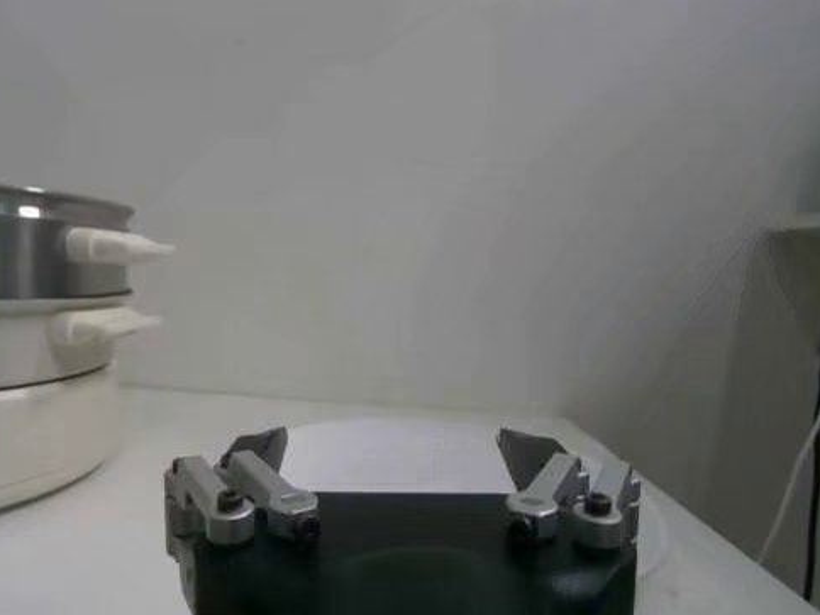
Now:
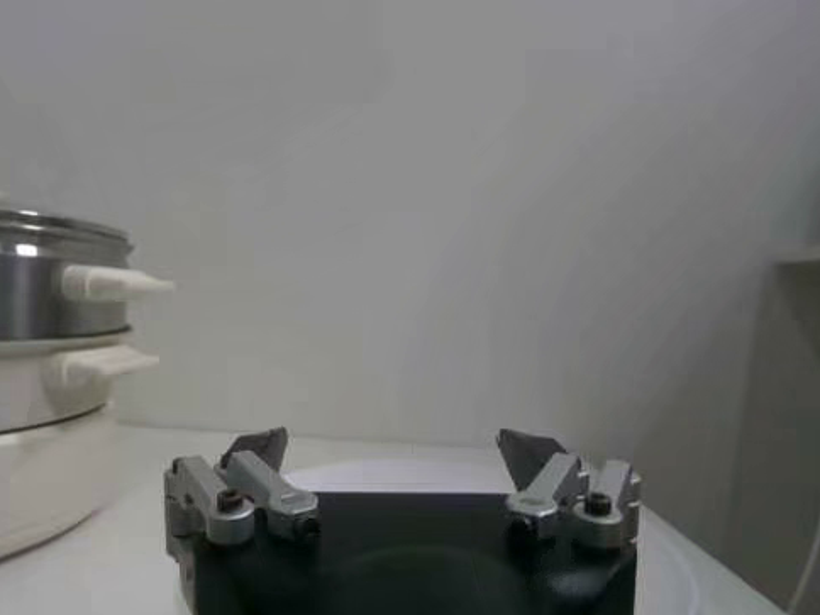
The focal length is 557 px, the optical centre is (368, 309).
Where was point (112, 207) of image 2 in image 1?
[109, 170]
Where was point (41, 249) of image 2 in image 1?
[44, 211]
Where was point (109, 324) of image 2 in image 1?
[111, 286]
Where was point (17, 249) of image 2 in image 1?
[21, 211]
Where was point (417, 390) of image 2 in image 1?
[411, 353]
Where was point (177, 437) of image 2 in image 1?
[177, 397]
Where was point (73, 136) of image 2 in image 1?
[68, 98]
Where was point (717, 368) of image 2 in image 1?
[703, 334]
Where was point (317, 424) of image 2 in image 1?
[313, 386]
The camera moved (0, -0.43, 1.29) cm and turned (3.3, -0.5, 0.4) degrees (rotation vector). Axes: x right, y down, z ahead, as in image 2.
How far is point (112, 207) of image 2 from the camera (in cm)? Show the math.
Same point in image 1: (109, 170)
Lens distortion: small
With the camera's turn undone = (109, 170) rotated by (-3.3, 0.5, -0.4) degrees = (117, 206)
Disparity in x = 117 - 112 = 5 px, too small to triangulate
Depth by eye ≈ 73.1 cm
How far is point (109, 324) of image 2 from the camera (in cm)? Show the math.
Same point in image 1: (111, 286)
Lens distortion: small
With the camera's turn undone = (111, 286) rotated by (-3.3, 0.5, -0.4) degrees = (117, 320)
Disparity in x = 117 - 109 = 8 px, too small to triangulate
Depth by eye ≈ 42.4 cm
